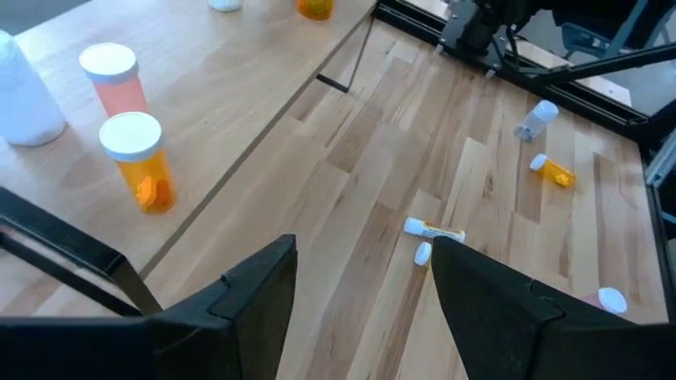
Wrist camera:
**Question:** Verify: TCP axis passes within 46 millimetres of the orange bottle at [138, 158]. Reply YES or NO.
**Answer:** NO

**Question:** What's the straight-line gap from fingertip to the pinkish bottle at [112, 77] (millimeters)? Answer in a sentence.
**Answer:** The gap between the jaw tips and the pinkish bottle at [112, 77] is about 168 millimetres.

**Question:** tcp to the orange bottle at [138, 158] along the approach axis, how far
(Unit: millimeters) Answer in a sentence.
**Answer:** The approach-axis offset between the TCP and the orange bottle at [138, 158] is 59 millimetres.

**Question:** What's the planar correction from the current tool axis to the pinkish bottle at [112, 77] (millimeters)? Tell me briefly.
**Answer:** Move 131 millimetres left and 52 millimetres up.

